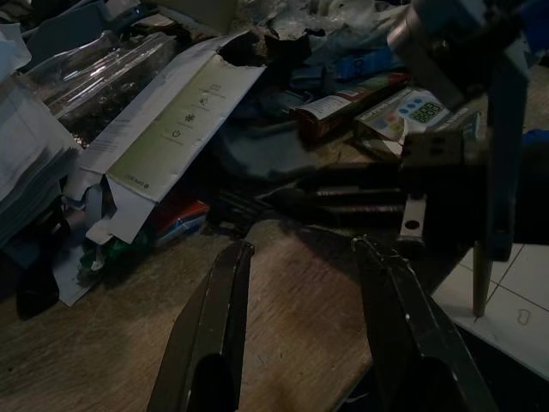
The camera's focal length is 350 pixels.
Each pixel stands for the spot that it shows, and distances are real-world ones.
What is the Euclidean distance between the spot at pixel 172,391 and the spot at pixel 283,81? Tell me briefly. Estimated: 278 millimetres.
Camera-to-spot at pixel 413,308 range? Tell me briefly. 72 millimetres or so.
Estimate the distance that separates the spot at pixel 313,323 and the spot at pixel 71,323. Tell me briefly. Best guess: 123 millimetres.
How far off is the spot at pixel 235,363 from the spot at pixel 81,93? Tell me briefly. About 230 millimetres, straight-line.
How far is the spot at pixel 172,391 from where the picture was taken? Answer in a sentence. I'd estimate 66 millimetres.
In terms of depth, which comes first from the camera: the spot at pixel 313,323 or the spot at pixel 235,363? Tell me briefly. Going with the spot at pixel 235,363.
Determine whether the spot at pixel 283,81 or the spot at pixel 81,93 is closer to the camera. Tell me briefly. Should be the spot at pixel 81,93.
